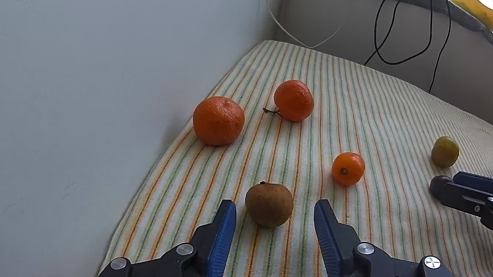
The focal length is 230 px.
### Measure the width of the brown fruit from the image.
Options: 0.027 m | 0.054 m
0.027 m

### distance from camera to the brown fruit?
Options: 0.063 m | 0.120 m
0.120 m

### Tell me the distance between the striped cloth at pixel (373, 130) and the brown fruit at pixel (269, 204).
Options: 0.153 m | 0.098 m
0.153 m

